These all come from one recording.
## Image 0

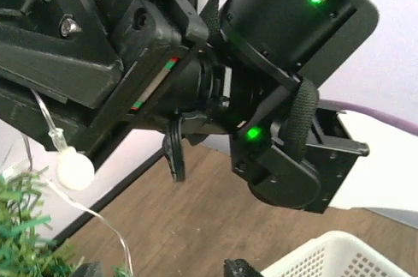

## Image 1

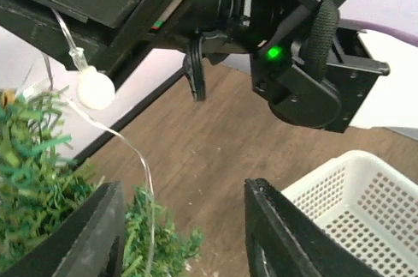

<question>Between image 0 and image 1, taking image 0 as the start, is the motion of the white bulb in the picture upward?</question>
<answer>Yes</answer>
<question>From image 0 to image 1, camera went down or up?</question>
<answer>Down</answer>
